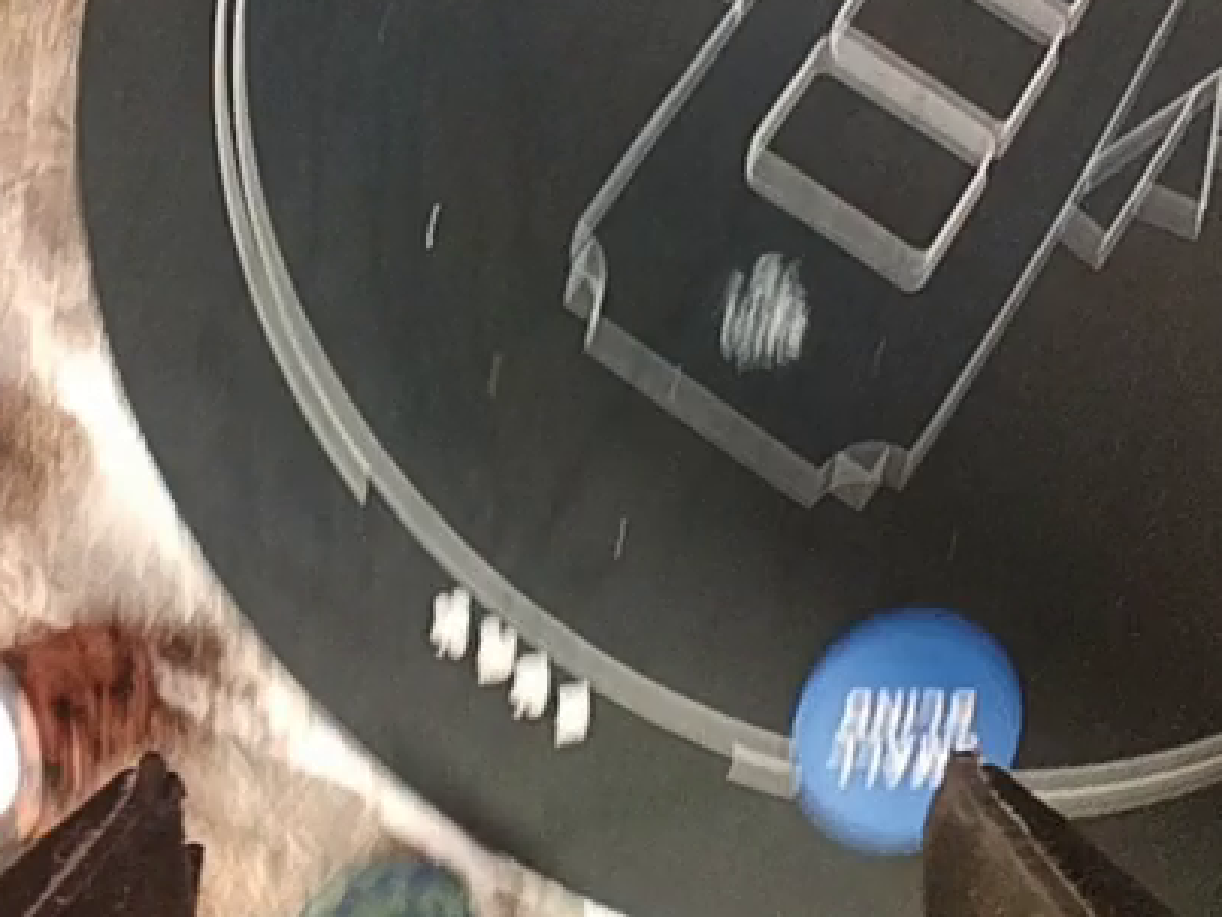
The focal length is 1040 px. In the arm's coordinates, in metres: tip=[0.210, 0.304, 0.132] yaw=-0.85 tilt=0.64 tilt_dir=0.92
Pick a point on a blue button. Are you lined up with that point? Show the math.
Blue button: pixel (918, 685)
Going straight down, the gripper lands at: (646, 656)
Offset right in the image ≈ 0.056 m
Offset up in the image ≈ -0.007 m
Image right, in the arm's axes = (cos(yaw), sin(yaw)) = (cos(-0.85), sin(-0.85)) = (0.660, -0.751)
Image up, in the arm's axes = (-sin(yaw), cos(yaw)) = (0.751, 0.660)
Move = offset right × image right + offset up × image up = 0.056 × (0.660, -0.751) + (-0.007) × (0.751, 0.660) = (0.032, -0.047) m
Target = tip + move = (0.210, 0.304) + (0.032, -0.047) = (0.242, 0.257) m
Length of the move = √(0.032² + (-0.047)²) = 0.057 m
Lined up (within 0.02 m)? 0.057 ≥ 0.02, so no
